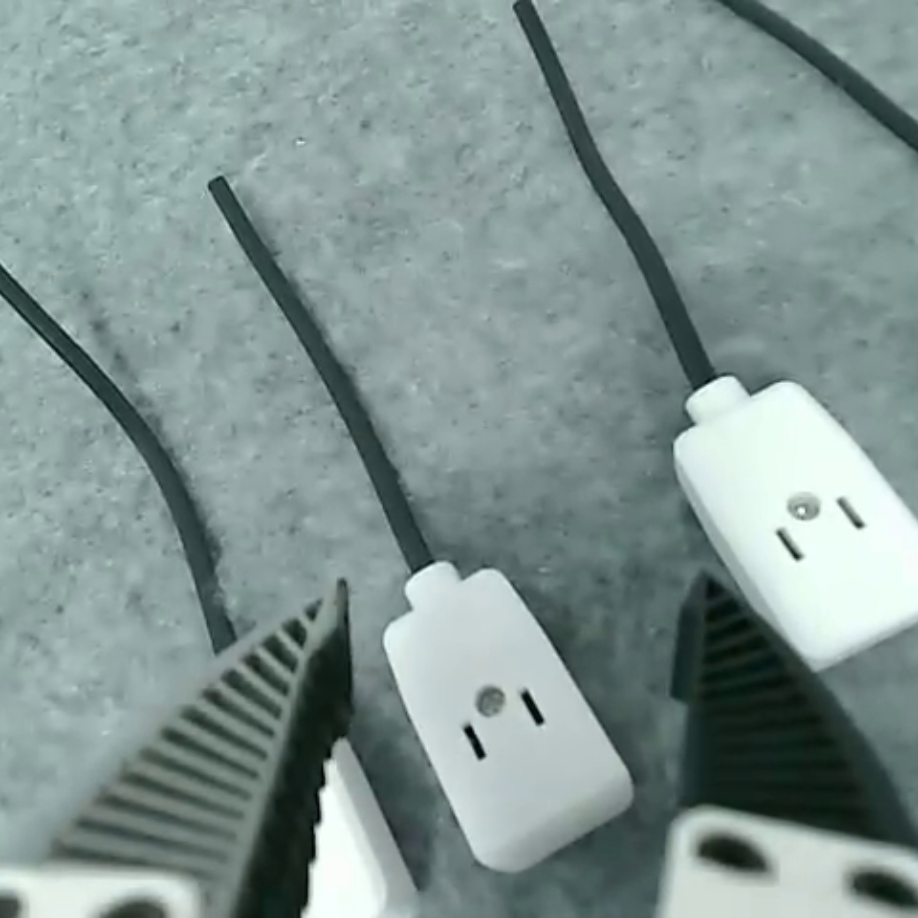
depth of the white outlet socket near (505, 718): 157 millimeters
length (the white outlet socket near (505, 718)): 58 millimeters
the white outlet socket near (505, 718) - width: 30 millimeters
